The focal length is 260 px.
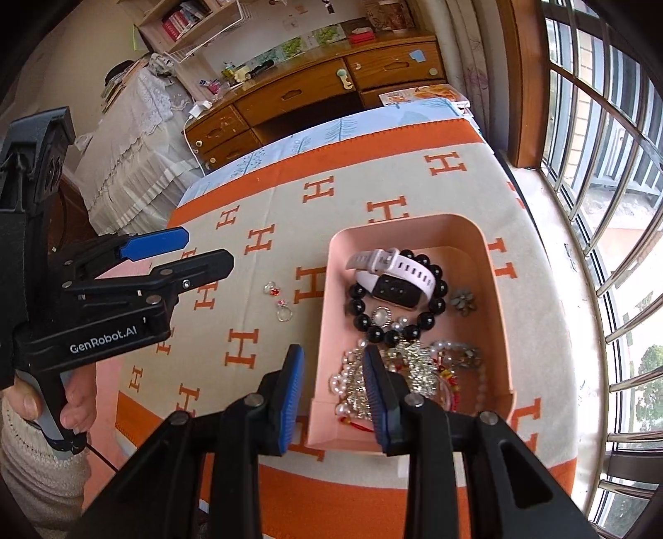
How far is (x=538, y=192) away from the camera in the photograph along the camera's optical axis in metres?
0.556

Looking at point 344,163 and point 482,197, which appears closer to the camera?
point 482,197

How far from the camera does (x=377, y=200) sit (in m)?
0.284

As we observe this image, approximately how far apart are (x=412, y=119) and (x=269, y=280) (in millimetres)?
346

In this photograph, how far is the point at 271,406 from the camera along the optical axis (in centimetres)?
7.5

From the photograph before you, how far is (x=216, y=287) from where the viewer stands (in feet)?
1.067

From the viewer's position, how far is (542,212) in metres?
0.528

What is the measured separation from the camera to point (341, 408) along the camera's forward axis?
18.4cm

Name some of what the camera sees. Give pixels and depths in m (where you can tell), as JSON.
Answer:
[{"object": "black bead bracelet", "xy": [360, 322]}, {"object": "pale watch", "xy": [398, 285], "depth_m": 0.213}, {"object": "pink tray", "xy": [474, 265], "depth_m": 0.194}]

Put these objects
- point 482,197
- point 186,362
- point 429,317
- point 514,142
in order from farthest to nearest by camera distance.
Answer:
point 514,142, point 186,362, point 482,197, point 429,317

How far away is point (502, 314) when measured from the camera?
5.29 inches

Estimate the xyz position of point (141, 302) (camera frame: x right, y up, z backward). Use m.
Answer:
(-0.080, -0.007, -0.083)

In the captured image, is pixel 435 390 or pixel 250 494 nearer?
pixel 250 494

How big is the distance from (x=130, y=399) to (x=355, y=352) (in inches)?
16.45

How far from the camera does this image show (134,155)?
961 mm

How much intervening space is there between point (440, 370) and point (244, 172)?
19.44 inches

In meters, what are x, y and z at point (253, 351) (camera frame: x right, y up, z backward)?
(-0.083, -0.070, -0.254)

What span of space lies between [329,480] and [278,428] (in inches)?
6.02
